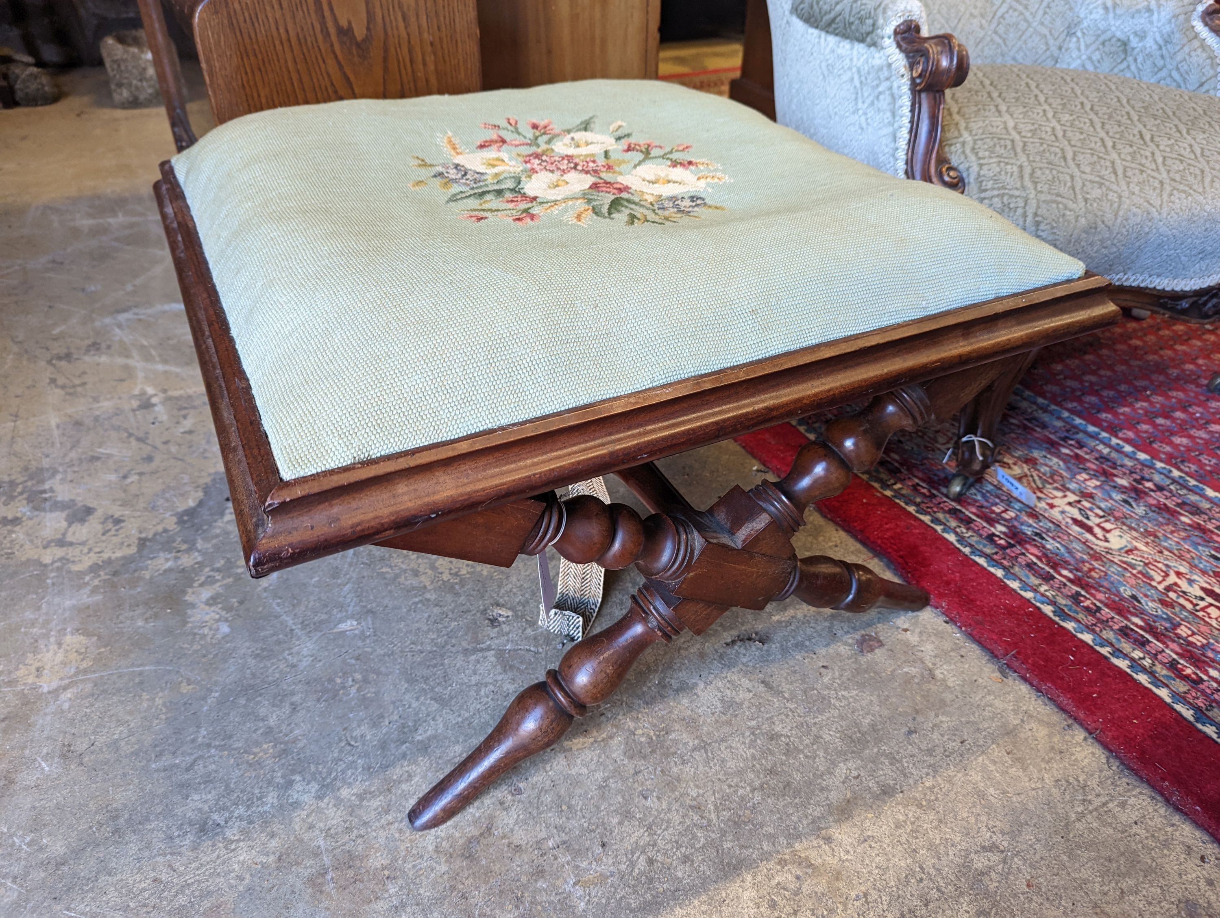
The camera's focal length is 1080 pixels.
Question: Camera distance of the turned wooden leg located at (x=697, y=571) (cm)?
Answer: 64.8 centimetres

